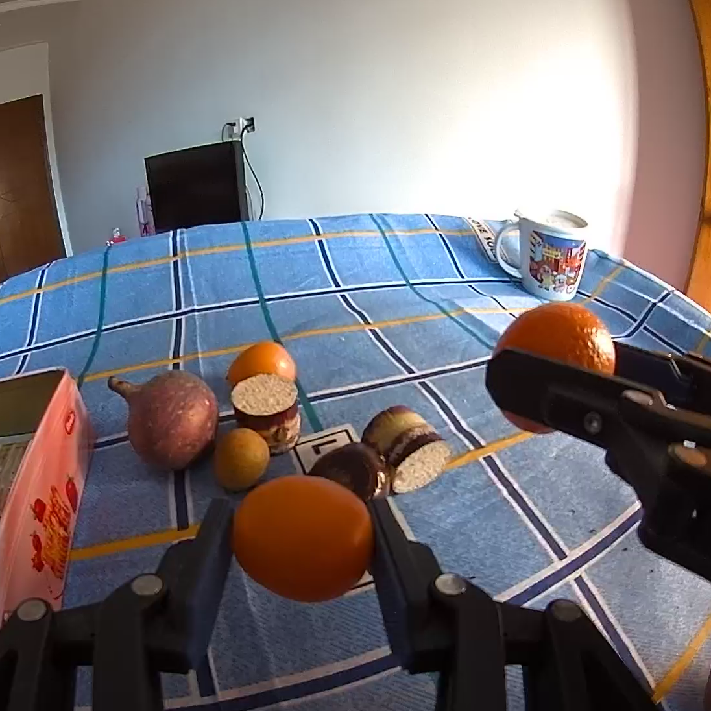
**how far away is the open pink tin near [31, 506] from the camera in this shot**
About 131 millimeters

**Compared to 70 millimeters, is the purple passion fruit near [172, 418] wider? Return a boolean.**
False

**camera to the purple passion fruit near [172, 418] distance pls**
About 173 millimeters

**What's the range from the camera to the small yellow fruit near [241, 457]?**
About 178 millimeters

